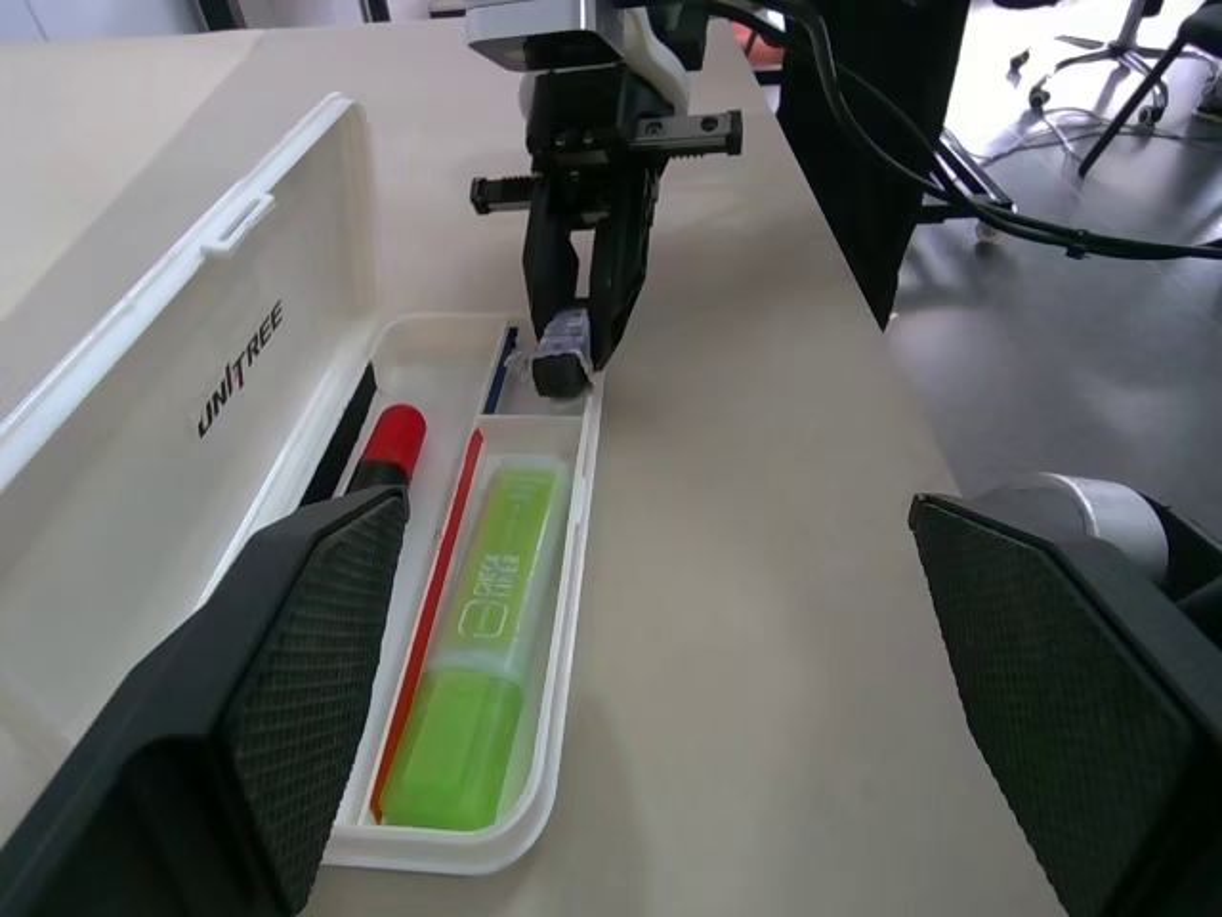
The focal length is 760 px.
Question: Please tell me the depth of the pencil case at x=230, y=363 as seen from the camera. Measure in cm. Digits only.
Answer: 19.4

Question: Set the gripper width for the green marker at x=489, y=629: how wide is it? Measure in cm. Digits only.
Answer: 2.5

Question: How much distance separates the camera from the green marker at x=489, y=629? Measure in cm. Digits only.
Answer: 19.6

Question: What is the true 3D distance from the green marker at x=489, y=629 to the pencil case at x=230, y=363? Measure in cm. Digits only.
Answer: 9.6

